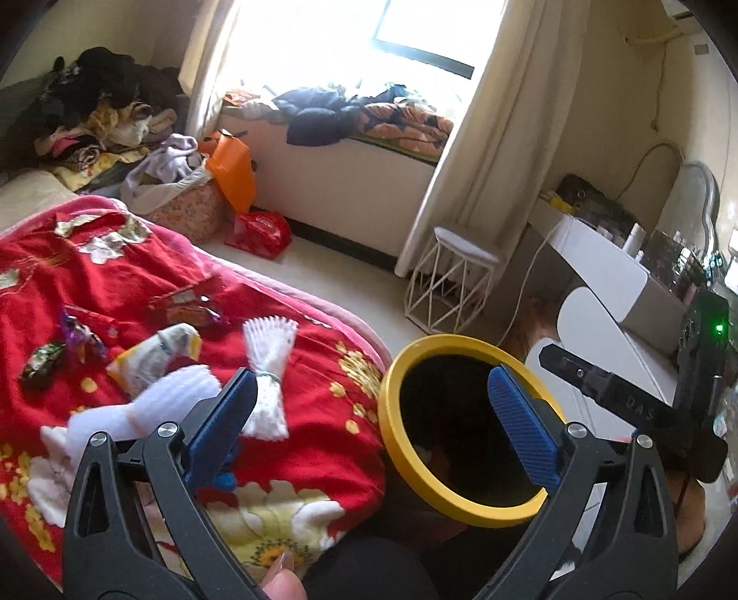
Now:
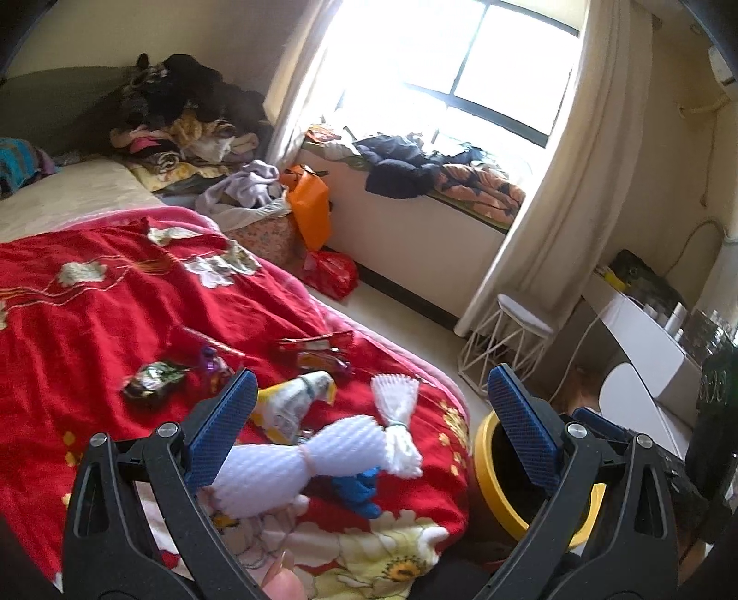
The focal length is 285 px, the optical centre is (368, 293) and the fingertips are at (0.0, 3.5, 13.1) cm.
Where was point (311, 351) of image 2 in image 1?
[180, 306]
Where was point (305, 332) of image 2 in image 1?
[178, 286]
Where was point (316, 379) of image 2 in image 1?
[172, 332]
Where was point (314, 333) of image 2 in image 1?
[187, 286]
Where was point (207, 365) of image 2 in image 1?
[70, 335]
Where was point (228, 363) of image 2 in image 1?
[94, 330]
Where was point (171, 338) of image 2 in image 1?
[60, 320]
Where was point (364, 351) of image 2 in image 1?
[242, 296]
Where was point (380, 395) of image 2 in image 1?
[250, 342]
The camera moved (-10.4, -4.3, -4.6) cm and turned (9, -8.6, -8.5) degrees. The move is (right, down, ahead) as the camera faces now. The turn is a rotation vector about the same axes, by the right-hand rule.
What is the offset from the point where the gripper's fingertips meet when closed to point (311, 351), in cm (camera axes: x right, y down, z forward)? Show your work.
Match in image 1: (180, 306)
Lens distortion: too large to triangulate
Estimated depth ~ 34.6 cm
Right of the camera ~ -7.2 cm
Down from the camera ~ 7.2 cm
From the fingertips = (right, down, depth) - fingertips = (-7.2, 7.2, 34.6) - (0.0, 3.5, 13.1) = (-7.2, 3.7, 21.5) cm
Is that point where the fingertips would close? no
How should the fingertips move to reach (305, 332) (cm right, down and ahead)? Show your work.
Match in image 1: (178, 286)
Lens distortion: too large to triangulate
Estimated depth ~ 38.4 cm
Right of the camera ~ -8.7 cm
Down from the camera ~ 5.3 cm
From the fingertips = (right, down, depth) - fingertips = (-8.7, 5.3, 38.4) - (0.0, 3.5, 13.1) = (-8.7, 1.8, 25.3) cm
Is that point where the fingertips would close? no
